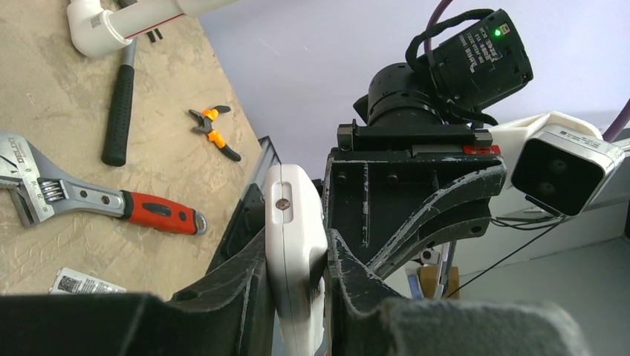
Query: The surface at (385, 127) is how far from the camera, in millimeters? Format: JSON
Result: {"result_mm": 199}
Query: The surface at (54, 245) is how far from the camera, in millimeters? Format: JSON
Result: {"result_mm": 242}
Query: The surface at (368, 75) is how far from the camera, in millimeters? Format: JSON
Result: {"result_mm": 708}
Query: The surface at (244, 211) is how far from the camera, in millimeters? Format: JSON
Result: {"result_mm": 542}
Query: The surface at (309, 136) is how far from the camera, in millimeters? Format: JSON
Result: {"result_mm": 790}
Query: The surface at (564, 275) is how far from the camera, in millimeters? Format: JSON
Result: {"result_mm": 2059}
